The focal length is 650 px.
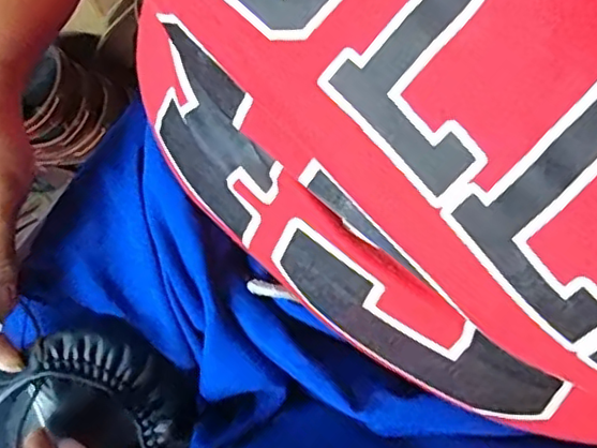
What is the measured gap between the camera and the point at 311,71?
177 millimetres

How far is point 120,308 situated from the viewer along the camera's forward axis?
1.109ft

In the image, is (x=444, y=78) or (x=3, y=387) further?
(x=3, y=387)

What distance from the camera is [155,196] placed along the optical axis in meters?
0.324

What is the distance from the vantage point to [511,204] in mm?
161

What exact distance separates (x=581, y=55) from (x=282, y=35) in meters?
0.076

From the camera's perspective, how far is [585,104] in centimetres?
14.5

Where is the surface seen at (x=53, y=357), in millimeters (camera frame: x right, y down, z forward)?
(-116, 63, 307)

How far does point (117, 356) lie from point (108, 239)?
0.063 meters

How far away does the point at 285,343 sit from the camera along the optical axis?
0.295 metres

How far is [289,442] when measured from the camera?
1.058ft

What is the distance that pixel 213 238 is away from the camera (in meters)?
0.305

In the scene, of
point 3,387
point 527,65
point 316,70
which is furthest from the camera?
point 3,387

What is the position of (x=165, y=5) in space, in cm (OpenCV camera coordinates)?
(-4.4, -7.3, 20.7)

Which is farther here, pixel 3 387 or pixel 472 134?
pixel 3 387

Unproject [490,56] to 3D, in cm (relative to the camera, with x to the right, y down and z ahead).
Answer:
(4.5, -3.9, 15.1)

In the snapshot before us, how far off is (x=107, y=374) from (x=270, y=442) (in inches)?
3.37

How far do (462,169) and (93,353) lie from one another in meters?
0.219

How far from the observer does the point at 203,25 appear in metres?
0.192

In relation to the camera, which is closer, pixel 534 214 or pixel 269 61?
pixel 534 214

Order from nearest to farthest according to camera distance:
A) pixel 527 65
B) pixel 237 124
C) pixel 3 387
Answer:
pixel 527 65 < pixel 237 124 < pixel 3 387

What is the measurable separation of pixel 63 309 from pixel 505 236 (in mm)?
247

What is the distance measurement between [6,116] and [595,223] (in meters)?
0.251
